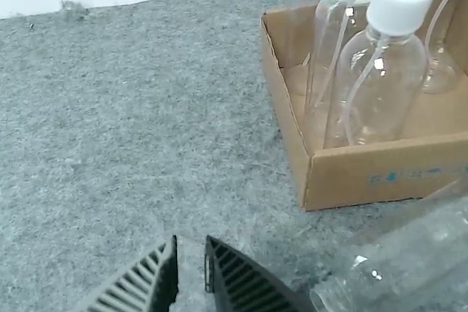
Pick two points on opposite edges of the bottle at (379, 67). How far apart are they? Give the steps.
Real size ≈ 4.6 cm
Endpoints: (338, 60), (424, 75)
Size in pixels = √((424 − 338)² + (75 − 60)²) = 87 px
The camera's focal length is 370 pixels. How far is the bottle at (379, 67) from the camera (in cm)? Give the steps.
Depth = focal length × real size ÷ size in pixels = 370 × 4.6 ÷ 87 = 19.6 cm
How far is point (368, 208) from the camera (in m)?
0.234
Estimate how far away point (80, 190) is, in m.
0.272
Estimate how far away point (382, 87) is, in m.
0.198
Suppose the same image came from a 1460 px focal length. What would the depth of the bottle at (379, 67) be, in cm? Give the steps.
Depth = focal length × real size ÷ size in pixels = 1460 × 4.6 ÷ 87 = 77.2 cm
